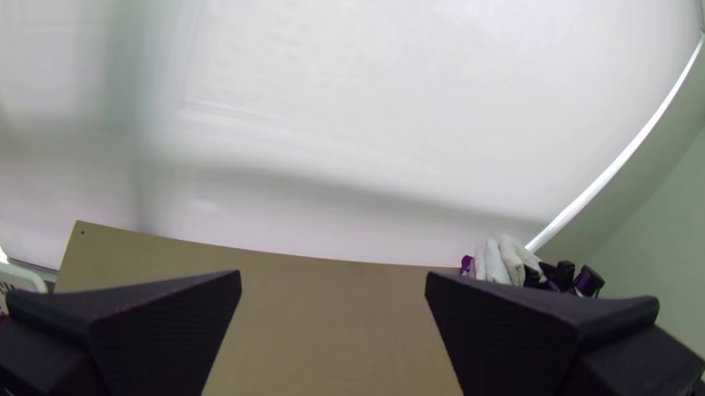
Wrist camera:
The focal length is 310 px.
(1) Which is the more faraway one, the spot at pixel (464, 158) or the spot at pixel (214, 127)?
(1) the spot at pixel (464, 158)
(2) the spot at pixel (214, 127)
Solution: 1
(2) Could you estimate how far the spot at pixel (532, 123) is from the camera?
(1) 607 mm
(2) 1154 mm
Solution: 1
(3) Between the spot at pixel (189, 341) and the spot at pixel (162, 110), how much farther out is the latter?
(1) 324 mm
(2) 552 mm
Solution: 1
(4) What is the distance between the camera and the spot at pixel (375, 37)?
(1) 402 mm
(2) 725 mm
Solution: 1
